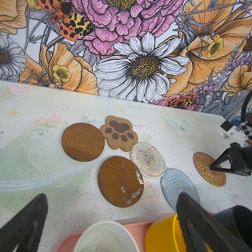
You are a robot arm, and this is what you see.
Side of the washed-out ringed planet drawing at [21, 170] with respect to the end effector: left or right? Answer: Left, no doubt.
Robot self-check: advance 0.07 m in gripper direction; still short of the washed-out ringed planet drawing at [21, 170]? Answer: Yep
